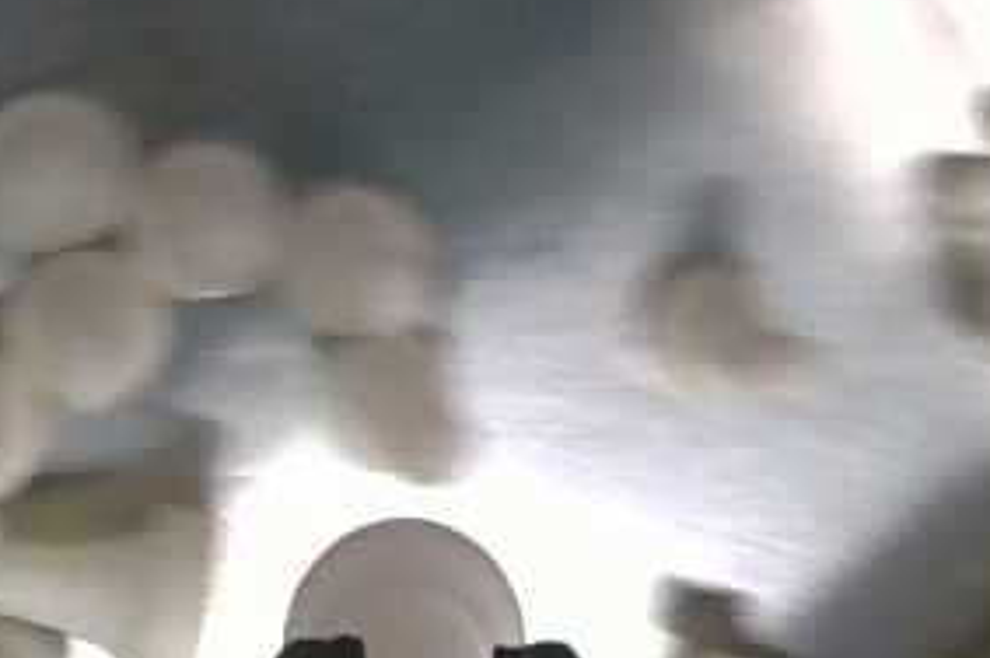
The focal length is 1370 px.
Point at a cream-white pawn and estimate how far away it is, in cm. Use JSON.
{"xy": [47, 169], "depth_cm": 13.4}
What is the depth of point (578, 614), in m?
0.163
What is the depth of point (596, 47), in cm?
15.2
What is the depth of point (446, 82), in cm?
14.9
